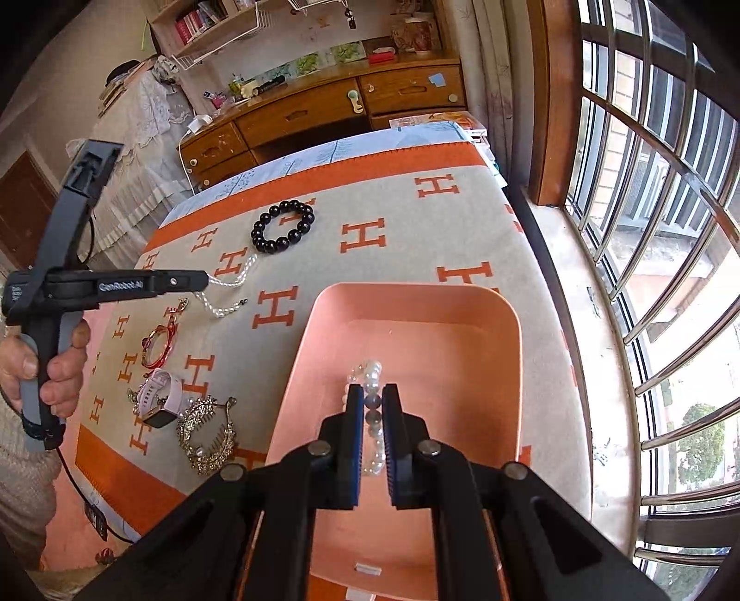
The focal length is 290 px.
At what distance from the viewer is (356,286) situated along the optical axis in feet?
0.61

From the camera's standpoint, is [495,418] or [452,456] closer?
[452,456]

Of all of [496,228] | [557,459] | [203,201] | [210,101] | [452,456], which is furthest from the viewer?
[210,101]

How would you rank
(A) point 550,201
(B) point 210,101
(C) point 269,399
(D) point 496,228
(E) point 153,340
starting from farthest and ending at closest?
(B) point 210,101, (A) point 550,201, (E) point 153,340, (D) point 496,228, (C) point 269,399

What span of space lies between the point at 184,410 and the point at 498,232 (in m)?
0.35

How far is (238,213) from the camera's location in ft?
1.27

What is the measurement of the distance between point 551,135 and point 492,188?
0.53 metres

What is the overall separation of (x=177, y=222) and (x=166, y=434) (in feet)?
1.48

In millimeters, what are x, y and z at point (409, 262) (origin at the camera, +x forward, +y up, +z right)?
(243, 49, 34)

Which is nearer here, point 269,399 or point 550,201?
point 269,399

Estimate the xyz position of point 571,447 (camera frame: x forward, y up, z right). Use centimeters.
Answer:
(13.4, -8.2, 12.8)

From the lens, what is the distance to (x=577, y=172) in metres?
0.55

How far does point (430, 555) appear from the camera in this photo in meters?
0.12

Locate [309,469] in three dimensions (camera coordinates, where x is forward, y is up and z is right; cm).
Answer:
(6.9, -4.2, -1.7)

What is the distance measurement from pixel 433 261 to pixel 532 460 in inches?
6.92

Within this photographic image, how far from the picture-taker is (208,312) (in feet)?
0.93

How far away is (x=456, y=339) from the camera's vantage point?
0.626ft

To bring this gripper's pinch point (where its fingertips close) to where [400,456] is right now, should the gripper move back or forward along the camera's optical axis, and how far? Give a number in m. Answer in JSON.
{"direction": "back", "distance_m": 0.053}

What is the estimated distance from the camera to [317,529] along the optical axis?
14.4 cm

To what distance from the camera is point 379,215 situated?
0.29 metres

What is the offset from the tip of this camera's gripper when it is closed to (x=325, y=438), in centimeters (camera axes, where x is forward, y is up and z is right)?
(-4.2, -0.3, -1.6)

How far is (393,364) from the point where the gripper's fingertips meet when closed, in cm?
6.7

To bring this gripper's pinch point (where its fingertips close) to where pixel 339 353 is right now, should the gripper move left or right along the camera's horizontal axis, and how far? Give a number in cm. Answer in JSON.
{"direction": "left", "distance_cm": 2.4}

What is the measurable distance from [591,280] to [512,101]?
60.5cm

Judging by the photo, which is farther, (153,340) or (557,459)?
(153,340)

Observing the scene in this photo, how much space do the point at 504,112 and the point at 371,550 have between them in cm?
106.4

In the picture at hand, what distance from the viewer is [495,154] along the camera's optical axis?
0.83m
